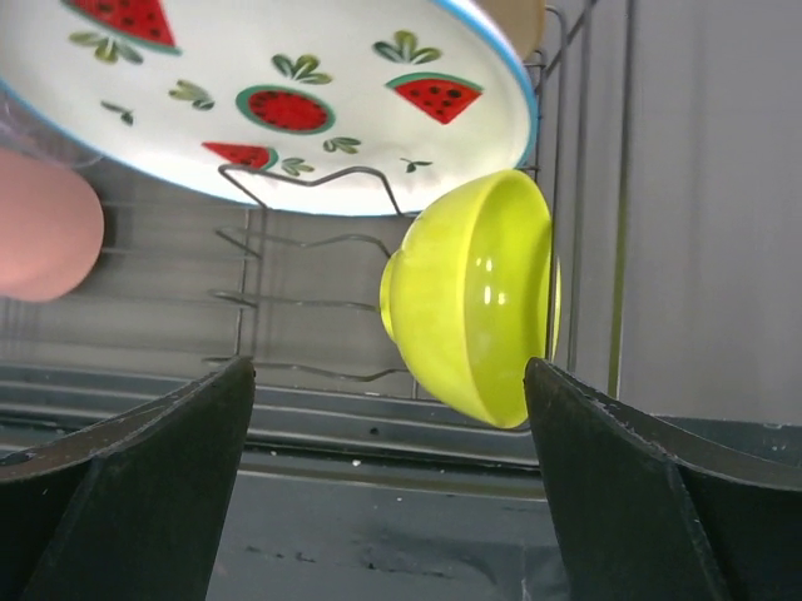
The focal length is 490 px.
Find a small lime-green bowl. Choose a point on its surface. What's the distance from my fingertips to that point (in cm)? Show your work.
Where the fingertips would meet: pixel (388, 371), depth ≈ 14.9 cm
Small lime-green bowl: pixel (464, 294), depth ≈ 18.0 cm
Forward = object depth - fingertip depth = 18.0 - 14.9 = 3.1 cm
Right of the fingertips ≈ 2.7 cm
Down from the fingertips ≈ -2.4 cm
Straight-line distance = sqrt(forward^2 + right^2 + down^2) = sqrt(3.1^2 + 2.7^2 + (-2.4)^2) = 4.8 cm
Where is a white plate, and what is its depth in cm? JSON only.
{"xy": [154, 82], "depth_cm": 19.0}
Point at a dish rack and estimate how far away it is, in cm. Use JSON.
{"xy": [68, 378], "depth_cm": 33.2}
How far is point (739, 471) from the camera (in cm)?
7.0
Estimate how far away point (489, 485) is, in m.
0.29
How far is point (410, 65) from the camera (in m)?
0.17
